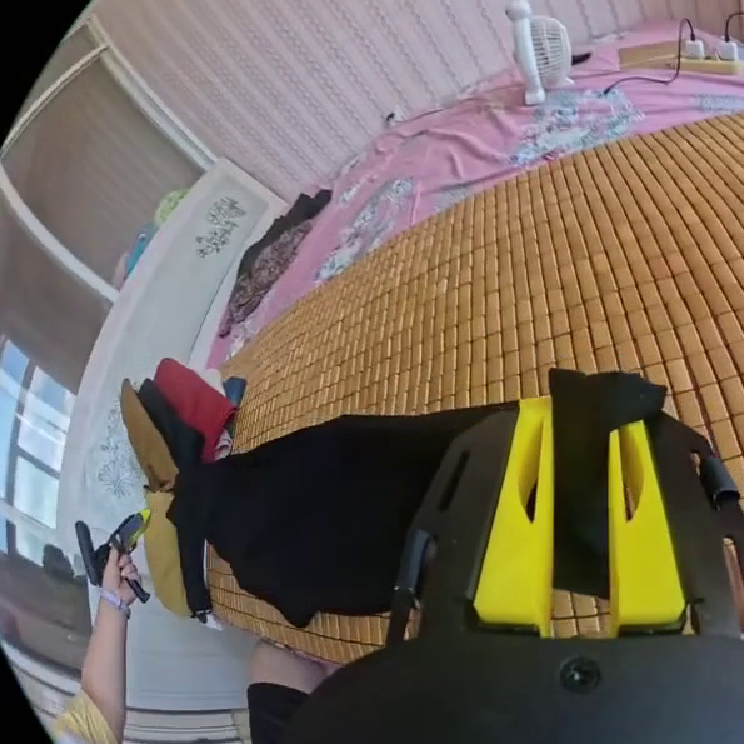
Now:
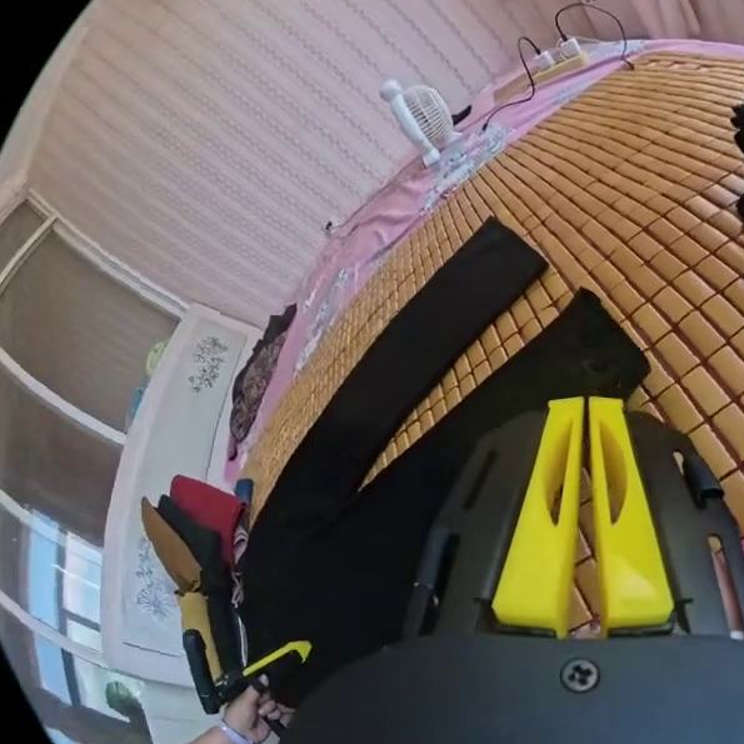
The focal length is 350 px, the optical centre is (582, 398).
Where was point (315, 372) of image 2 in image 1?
[347, 296]
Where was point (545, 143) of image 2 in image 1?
[680, 155]
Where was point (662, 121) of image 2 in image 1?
out of view
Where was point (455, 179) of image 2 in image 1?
[564, 142]
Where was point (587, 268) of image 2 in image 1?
[714, 370]
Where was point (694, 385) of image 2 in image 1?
out of view
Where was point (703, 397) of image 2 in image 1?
out of view
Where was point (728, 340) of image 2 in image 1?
out of view
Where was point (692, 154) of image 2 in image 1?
out of view
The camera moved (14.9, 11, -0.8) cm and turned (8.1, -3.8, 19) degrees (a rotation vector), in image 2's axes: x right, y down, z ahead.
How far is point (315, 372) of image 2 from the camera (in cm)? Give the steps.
Match in image 1: (347, 296)
Lens distortion: too large to triangulate
Depth ≈ 72.4 cm
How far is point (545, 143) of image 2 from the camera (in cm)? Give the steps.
Match in image 1: (680, 155)
Lens distortion: too large to triangulate
Depth ≈ 56.1 cm
